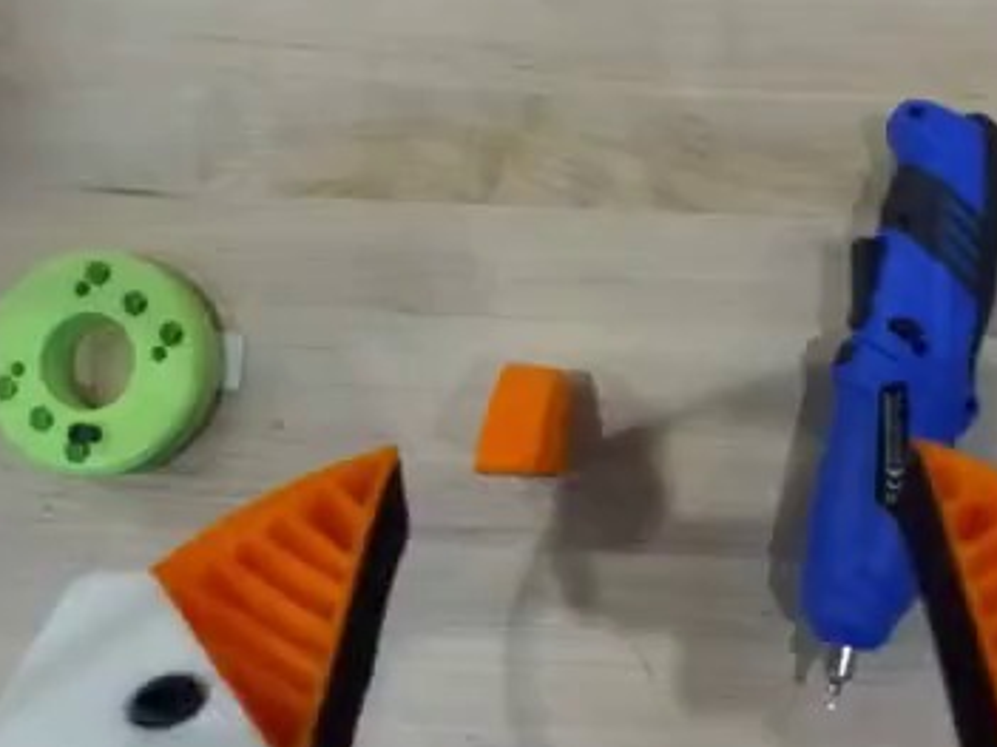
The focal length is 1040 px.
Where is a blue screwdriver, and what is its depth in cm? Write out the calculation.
Pixel: (896, 353)
Edge pixels: (829, 388), (975, 415)
Size in the image = √((975 - 829)² + (415 - 388)²) = 148 px
Physical size ≈ 5.4 cm
Depth = focal length × physical size / size in the image = 1040 × 5.4 / 148 = 37.9 cm
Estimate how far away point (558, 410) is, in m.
0.374
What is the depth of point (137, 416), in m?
0.401
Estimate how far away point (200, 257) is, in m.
0.426
